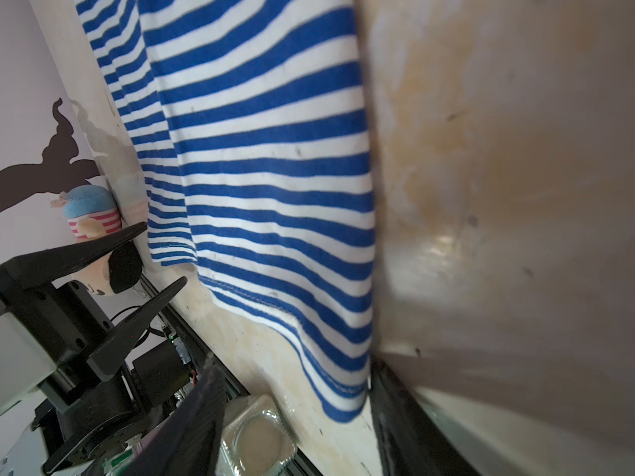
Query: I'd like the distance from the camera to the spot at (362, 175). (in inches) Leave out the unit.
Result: 2.6
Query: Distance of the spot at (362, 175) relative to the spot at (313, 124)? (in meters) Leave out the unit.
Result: 0.018
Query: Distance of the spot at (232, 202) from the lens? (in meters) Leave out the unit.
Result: 0.110
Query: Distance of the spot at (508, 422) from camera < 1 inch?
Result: No.
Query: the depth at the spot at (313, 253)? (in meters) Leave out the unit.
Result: 0.088
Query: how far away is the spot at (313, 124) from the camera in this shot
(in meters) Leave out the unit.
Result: 0.068
